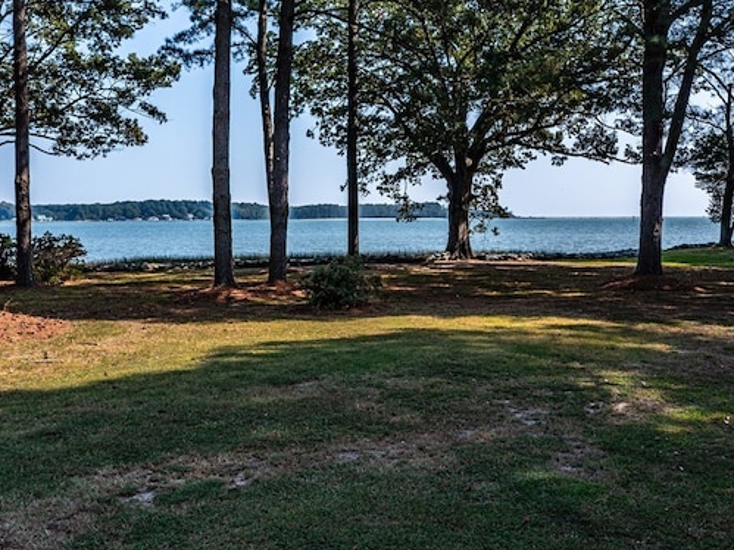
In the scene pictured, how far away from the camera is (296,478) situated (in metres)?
3.50

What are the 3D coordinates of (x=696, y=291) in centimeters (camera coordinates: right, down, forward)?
(655, 34, 1237)

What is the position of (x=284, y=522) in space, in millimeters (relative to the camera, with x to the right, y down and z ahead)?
(-385, 1161, 2966)

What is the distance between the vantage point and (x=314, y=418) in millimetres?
4544

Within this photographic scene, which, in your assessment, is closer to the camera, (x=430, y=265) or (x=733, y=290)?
(x=733, y=290)

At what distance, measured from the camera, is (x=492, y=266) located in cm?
1924

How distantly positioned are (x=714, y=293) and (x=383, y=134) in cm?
1342

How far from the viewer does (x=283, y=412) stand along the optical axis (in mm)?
4691

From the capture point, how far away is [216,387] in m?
5.45

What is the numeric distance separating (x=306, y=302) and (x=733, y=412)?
7.87 m

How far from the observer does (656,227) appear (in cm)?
1337

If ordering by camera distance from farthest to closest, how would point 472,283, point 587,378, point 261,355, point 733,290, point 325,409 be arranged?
point 472,283, point 733,290, point 261,355, point 587,378, point 325,409

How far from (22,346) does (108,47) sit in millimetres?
13853

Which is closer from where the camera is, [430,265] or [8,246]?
[8,246]

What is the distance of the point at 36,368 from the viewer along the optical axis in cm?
630

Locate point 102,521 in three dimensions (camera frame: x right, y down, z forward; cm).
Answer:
(-127, 118, 306)

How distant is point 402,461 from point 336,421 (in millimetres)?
865

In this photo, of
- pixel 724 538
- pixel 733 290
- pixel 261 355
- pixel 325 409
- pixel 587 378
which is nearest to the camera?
pixel 724 538

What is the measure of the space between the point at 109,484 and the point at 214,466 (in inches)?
22.0

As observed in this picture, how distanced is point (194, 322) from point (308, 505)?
6.48 metres

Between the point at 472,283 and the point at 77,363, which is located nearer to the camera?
the point at 77,363

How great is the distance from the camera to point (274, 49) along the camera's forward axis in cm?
1991

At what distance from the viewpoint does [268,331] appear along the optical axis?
8459 mm
